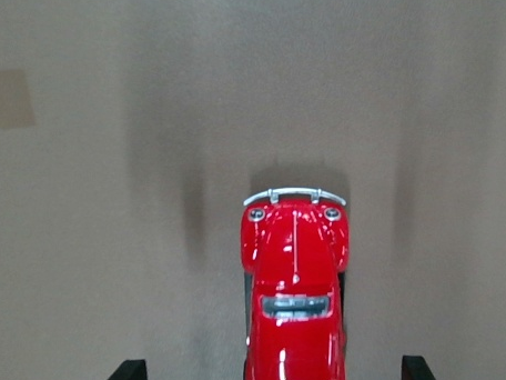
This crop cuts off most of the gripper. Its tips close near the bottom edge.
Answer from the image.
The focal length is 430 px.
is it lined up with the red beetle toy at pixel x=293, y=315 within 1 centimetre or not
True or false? false
